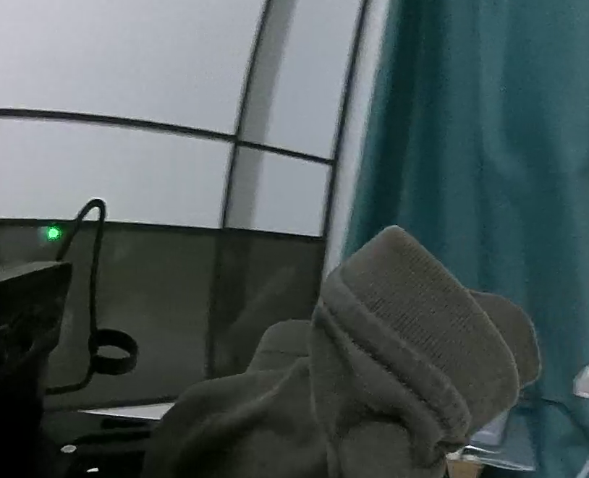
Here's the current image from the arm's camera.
What is the depth value of pixel x=141, y=398 in millimetres? Use a full sentence.
Pixel x=141, y=398 lies at roughly 565 mm from the camera.
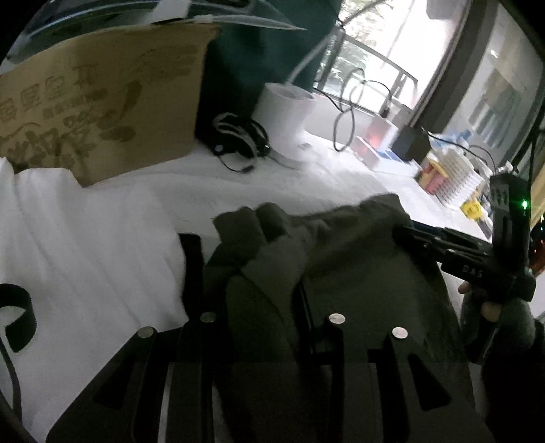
What is the depth value of pixel x=139, y=135 in millimetres? Use a full sentence.
Pixel x=139, y=135 lies at roughly 132 mm from the camera.
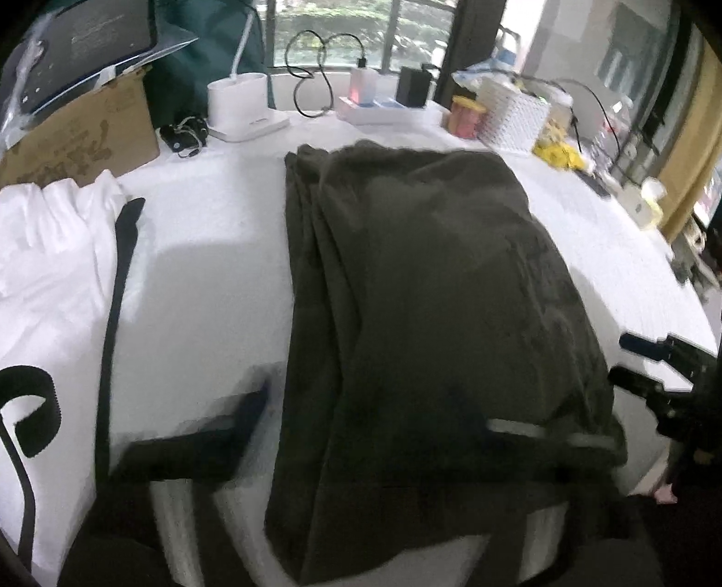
What is the depth value of pixel x=590, y=393 in millimetres? Use a full sentence.
Pixel x=590, y=393 lies at roughly 149 mm from the camera.
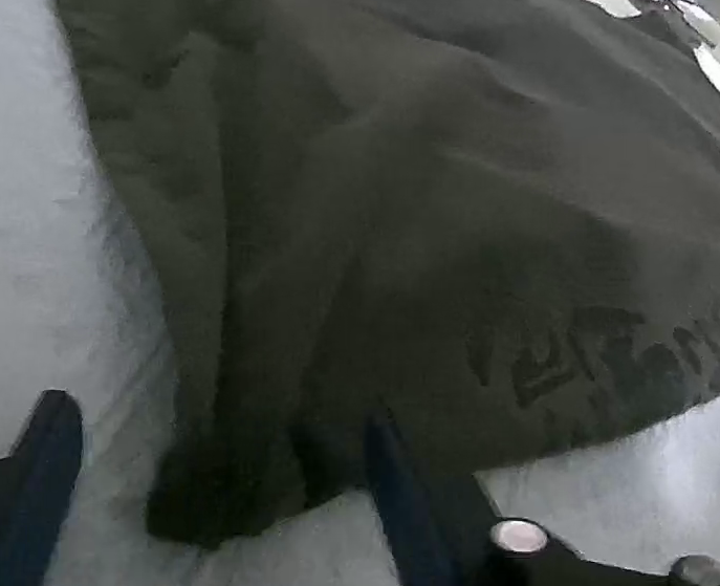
What is the depth value of pixel x=264, y=381 in millimetres? Use a full sentence.
Pixel x=264, y=381 lies at roughly 139 mm from the camera.
